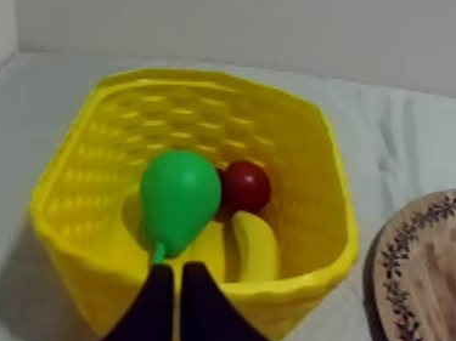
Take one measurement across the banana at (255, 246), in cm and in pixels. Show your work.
Physical size ≈ 3.0 cm
Endpoints: (237, 247), (276, 245)
Apparent size = sqrt((276 - 237)^2 + (247 - 245)^2) = 39 px
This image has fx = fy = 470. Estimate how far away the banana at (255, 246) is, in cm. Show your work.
Depth = focal length * physical size / apparent size = 470 * 3.0 / 39 = 36.2 cm
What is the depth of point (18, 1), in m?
0.640
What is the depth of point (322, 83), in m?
0.632
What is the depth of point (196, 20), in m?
0.633
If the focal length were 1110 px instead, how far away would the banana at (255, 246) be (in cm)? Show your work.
Depth = focal length * physical size / apparent size = 1110 * 3.0 / 39 = 85.4 cm
